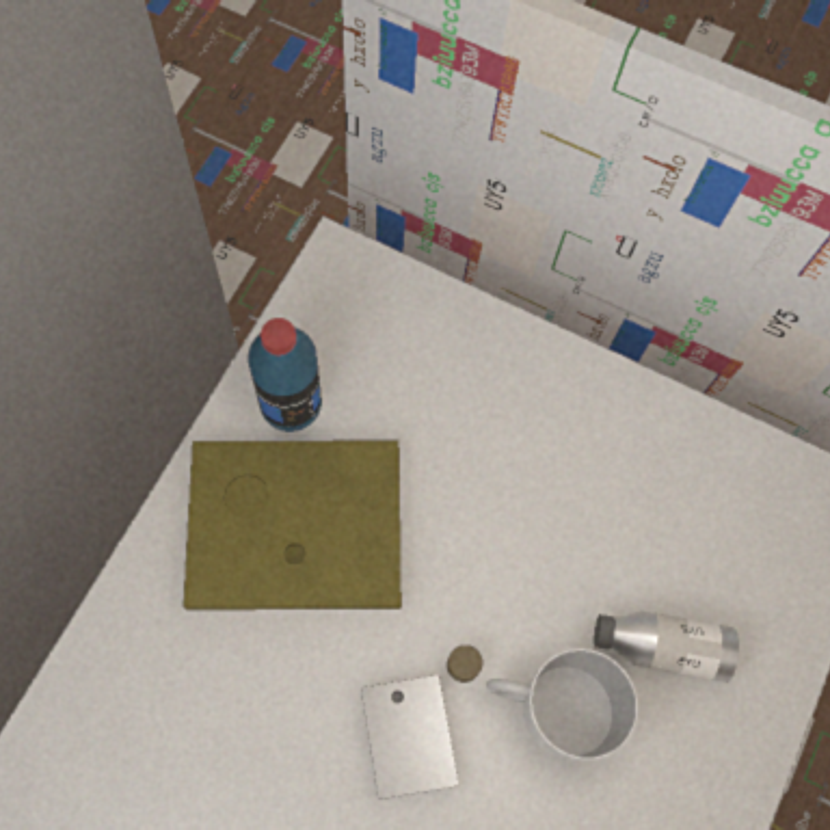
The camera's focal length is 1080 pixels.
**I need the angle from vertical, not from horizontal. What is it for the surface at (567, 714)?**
90 degrees.

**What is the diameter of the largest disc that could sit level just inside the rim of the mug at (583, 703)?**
9 cm.

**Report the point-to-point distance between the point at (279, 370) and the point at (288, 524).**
16 cm.

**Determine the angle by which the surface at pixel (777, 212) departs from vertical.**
0 degrees.

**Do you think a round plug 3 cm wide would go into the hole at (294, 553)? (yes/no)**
No.

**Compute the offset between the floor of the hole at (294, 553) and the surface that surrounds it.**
1 cm.

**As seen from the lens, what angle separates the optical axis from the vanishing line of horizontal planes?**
69 degrees.

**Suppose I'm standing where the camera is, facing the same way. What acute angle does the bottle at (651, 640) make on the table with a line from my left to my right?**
9 degrees.

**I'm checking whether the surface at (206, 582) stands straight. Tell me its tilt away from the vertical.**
90 degrees.

